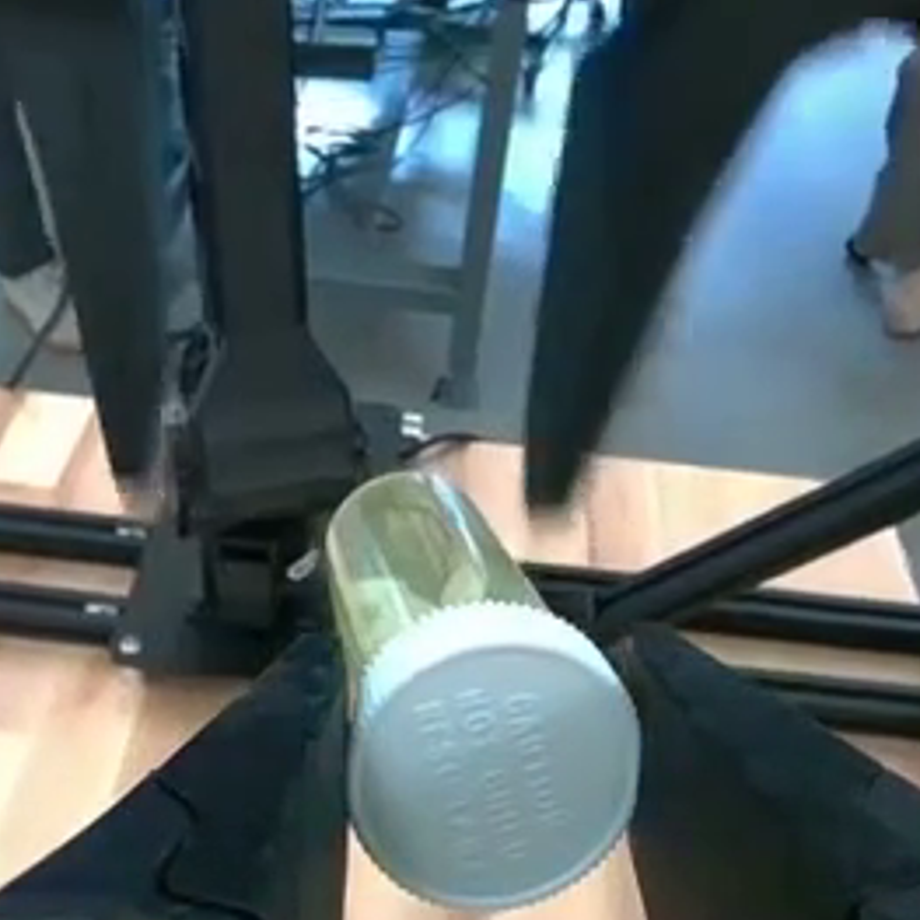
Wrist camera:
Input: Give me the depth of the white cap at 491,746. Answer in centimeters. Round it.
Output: 9
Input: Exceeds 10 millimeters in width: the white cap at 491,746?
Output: Yes.
